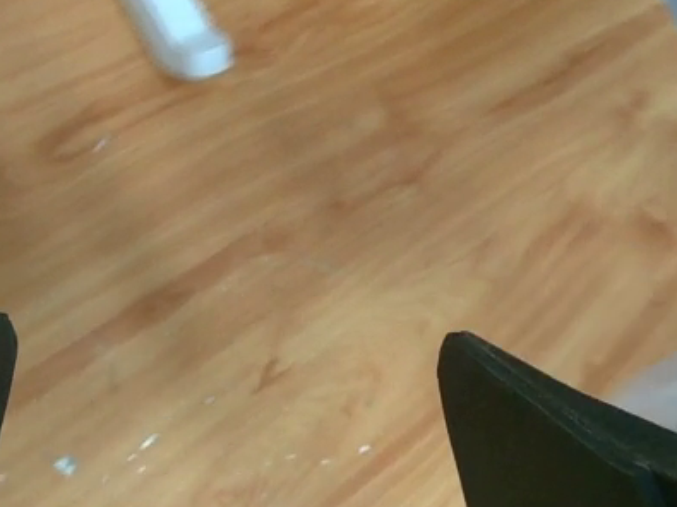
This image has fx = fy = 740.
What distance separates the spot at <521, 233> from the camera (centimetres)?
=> 52 cm
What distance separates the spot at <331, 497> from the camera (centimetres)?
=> 40 cm
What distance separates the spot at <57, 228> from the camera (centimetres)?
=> 35 cm
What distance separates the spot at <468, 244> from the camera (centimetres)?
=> 50 cm
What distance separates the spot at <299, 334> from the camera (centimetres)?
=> 41 cm
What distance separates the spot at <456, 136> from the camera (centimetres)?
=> 51 cm
